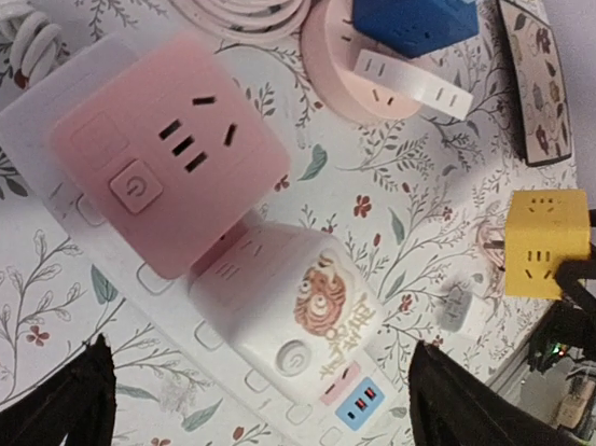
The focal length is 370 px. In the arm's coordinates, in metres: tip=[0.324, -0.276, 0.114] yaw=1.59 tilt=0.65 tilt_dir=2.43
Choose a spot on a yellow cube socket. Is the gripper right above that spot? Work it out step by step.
Yellow cube socket: at (548, 222)
Going straight down, the gripper lands at: (223, 333)
Offset right in the picture: about 0.199 m
Offset up in the picture: about 0.029 m
Picture right, in the arm's axes = (cos(yaw), sin(yaw)) = (cos(1.59), sin(1.59)) = (-0.019, 1.000)
Picture up, in the arm's axes = (-sin(yaw), cos(yaw)) = (-1.000, -0.019)
Move = offset right * picture right + offset up * picture up = 0.199 * (-0.019, 1.000) + 0.029 * (-1.000, -0.019) = (-0.033, 0.198) m
New position = tip + move = (0.324, -0.276) + (-0.033, 0.198) = (0.291, -0.078) m
Length of the move = sqrt((-0.033)^2 + 0.198^2) = 0.201 m
Lined up (within 0.02 m)? 0.201 >= 0.02, so no
